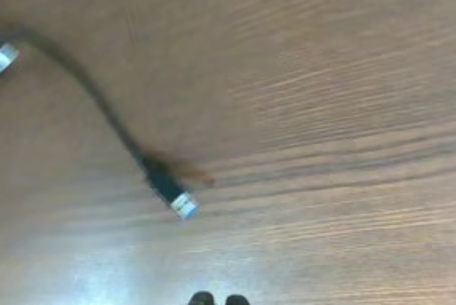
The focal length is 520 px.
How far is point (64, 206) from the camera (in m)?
0.391
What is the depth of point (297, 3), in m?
0.271
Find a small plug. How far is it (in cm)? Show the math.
Location: (172, 194)
Opposite edges: (144, 160), (192, 215)
Span in the image = sqrt((192 - 144)^2 + (215 - 160)^2) = 73 px
True span ≈ 4.9 cm
Distance = focal length * true span / span in the image = 520 * 4.9 / 73 = 34.9 cm
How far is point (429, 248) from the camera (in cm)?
28.5
